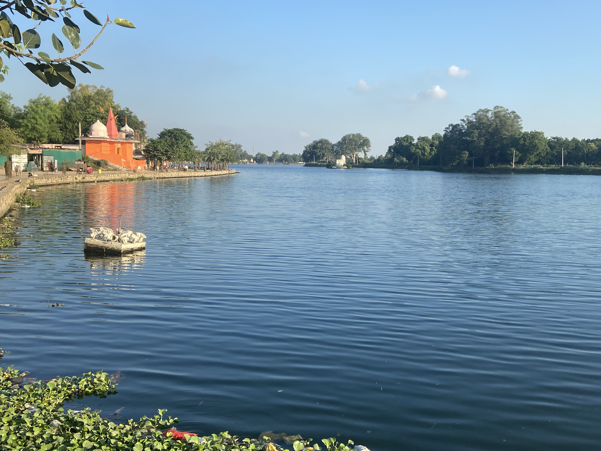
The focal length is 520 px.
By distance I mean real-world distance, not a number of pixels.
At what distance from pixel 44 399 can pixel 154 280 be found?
9050mm

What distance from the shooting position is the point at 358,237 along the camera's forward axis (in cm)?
2581

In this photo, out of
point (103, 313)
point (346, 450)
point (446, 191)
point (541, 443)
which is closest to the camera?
point (346, 450)

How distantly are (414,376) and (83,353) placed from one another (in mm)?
5798

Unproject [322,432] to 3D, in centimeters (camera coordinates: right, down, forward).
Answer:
(28, 267, 669)

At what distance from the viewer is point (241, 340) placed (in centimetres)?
1020

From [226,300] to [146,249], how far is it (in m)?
9.23

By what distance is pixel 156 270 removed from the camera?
17141 mm

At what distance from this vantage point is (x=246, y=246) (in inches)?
896

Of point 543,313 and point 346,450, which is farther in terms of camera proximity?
point 543,313

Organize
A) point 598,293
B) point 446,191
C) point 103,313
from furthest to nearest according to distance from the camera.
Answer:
point 446,191
point 598,293
point 103,313

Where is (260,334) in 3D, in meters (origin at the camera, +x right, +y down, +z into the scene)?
(-0.81, 2.22, 10.59)

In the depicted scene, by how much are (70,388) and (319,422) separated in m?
3.51

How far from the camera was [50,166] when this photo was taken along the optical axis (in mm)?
72188

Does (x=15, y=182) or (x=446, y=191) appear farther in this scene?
(x=446, y=191)

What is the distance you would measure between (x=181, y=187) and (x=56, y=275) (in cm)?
5390

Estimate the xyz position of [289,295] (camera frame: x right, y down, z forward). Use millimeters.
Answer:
(-306, 1877, 13891)

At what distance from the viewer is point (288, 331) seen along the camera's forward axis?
10.9 m

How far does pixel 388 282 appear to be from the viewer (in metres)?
15.6

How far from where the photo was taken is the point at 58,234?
24.7m

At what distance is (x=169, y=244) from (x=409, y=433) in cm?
1766

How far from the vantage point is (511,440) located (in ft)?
21.9

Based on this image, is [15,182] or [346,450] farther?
[15,182]
